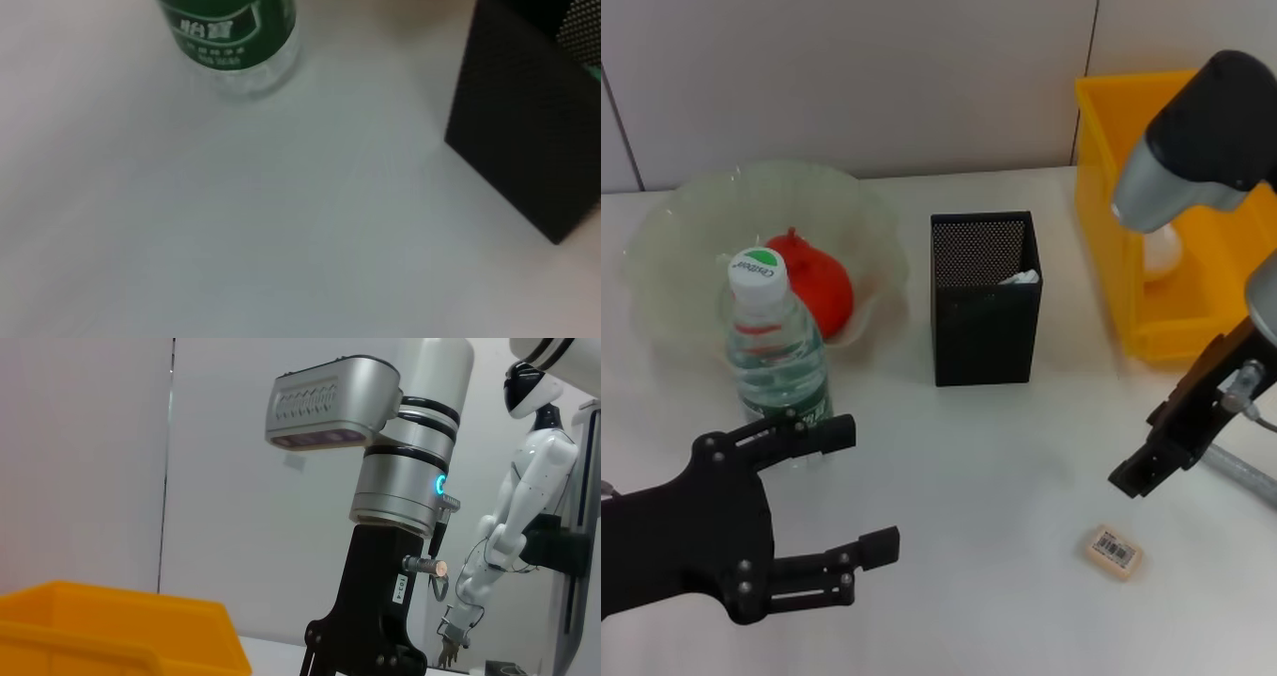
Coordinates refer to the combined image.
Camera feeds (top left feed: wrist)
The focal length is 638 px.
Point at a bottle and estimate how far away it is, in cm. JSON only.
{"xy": [224, 22], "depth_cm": 26.3}
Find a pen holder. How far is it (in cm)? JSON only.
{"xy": [552, 113], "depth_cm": 21.7}
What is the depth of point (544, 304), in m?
0.277
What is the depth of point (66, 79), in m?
0.336
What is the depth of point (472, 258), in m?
0.286
